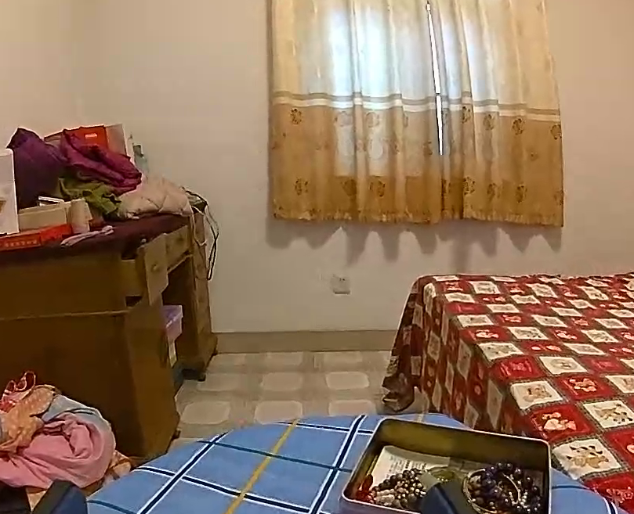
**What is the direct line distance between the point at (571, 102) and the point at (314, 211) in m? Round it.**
approximately 1.5 metres

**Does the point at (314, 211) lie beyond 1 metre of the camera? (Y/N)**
Y

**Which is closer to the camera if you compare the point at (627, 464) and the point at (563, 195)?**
the point at (627, 464)

